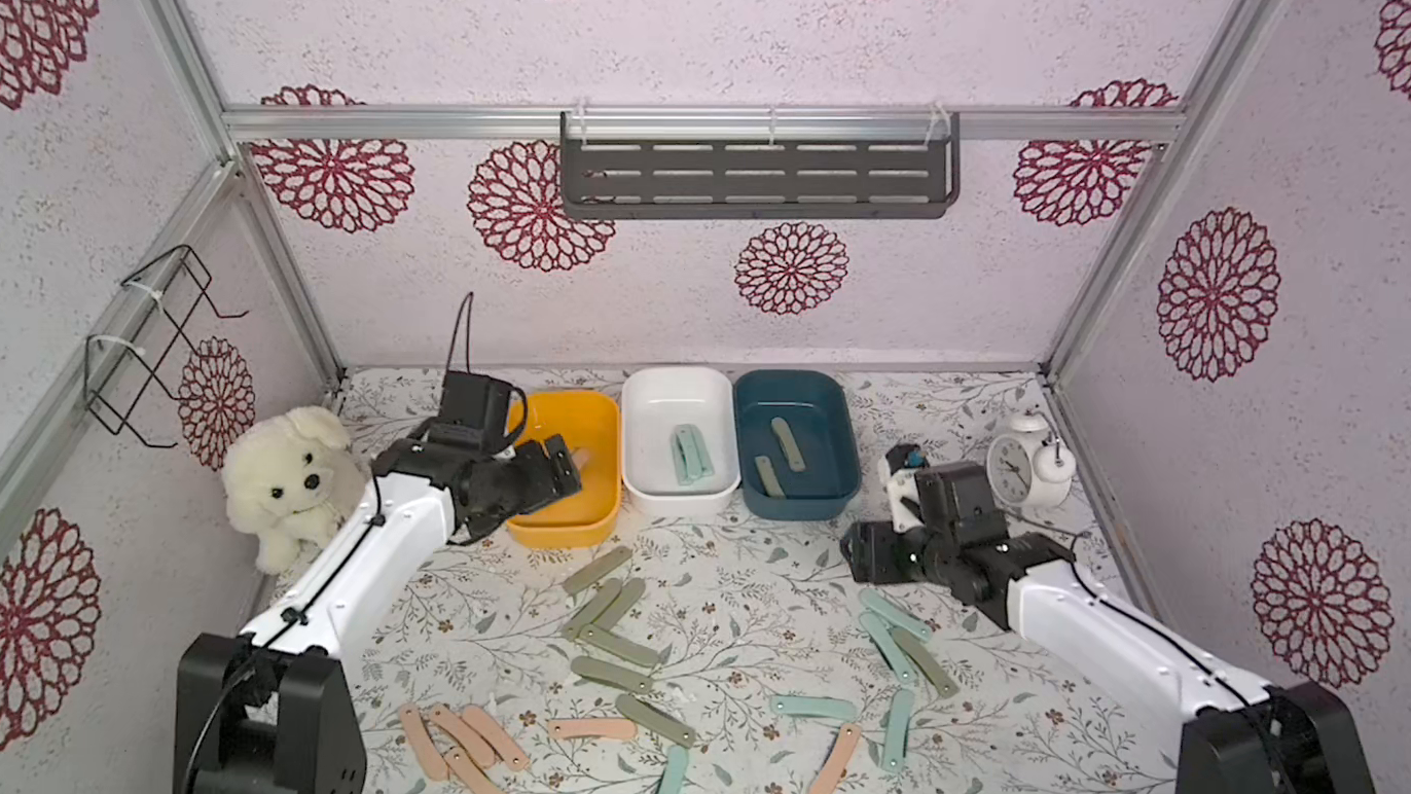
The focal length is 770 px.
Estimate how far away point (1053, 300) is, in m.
1.180
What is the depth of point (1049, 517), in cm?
105.9
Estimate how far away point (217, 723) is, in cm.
44.0
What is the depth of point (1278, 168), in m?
0.839
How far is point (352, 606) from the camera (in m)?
0.491
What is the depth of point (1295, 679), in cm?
82.0
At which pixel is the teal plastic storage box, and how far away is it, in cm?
(820, 410), 115.6 cm
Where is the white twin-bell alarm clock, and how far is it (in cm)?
(1026, 467), 98.5 cm
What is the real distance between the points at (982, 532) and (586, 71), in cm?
68.4
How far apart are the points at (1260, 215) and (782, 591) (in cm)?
70.2
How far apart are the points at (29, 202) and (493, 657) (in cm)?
64.6
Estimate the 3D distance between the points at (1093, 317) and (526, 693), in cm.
99.2
